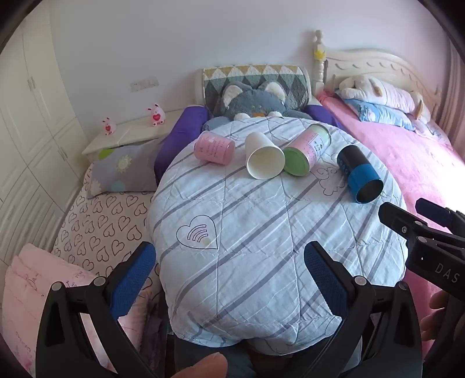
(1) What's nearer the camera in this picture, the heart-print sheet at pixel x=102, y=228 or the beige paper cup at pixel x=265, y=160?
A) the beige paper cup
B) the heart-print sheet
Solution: A) the beige paper cup
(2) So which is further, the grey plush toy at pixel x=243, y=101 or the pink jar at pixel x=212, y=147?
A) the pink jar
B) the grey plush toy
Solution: B) the grey plush toy
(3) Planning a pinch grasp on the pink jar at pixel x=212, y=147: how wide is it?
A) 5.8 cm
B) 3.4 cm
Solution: A) 5.8 cm
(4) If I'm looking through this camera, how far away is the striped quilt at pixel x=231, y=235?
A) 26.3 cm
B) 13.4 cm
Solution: A) 26.3 cm
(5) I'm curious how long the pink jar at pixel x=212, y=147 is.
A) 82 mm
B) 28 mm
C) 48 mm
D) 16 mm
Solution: A) 82 mm
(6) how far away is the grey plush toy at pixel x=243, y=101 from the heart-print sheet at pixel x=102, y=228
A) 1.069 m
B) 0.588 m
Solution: A) 1.069 m
